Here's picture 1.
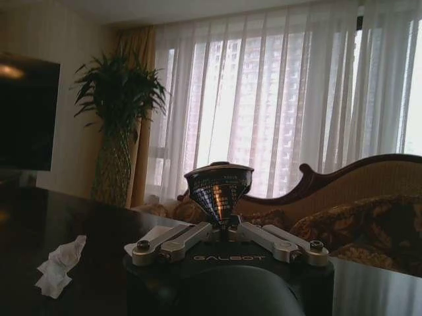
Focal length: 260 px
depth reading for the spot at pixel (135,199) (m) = 2.83
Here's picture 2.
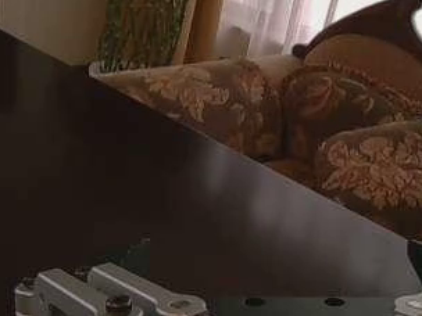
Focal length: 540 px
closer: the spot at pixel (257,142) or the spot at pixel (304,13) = spot at pixel (257,142)
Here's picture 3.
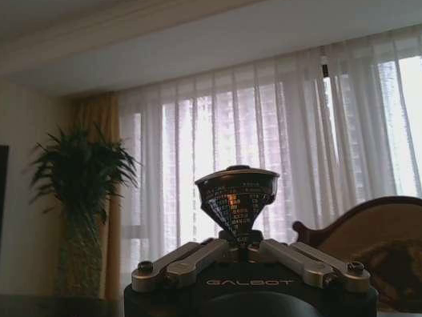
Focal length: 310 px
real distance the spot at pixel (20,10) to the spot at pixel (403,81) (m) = 2.81
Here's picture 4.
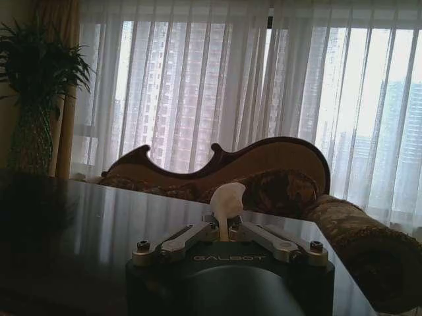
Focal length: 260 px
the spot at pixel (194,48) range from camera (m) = 2.53
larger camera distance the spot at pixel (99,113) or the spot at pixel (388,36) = spot at pixel (99,113)
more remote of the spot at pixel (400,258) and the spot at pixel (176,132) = spot at pixel (176,132)
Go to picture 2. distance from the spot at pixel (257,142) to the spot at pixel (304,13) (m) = 1.17
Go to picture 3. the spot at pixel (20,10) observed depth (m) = 2.25
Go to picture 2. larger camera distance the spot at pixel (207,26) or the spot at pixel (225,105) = spot at pixel (207,26)
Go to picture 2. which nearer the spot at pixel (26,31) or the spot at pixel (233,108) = spot at pixel (233,108)
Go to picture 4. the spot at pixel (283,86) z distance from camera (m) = 2.40
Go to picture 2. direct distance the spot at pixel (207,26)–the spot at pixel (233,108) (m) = 1.40
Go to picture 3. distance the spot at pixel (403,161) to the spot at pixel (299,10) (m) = 1.28
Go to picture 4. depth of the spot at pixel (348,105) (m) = 2.29
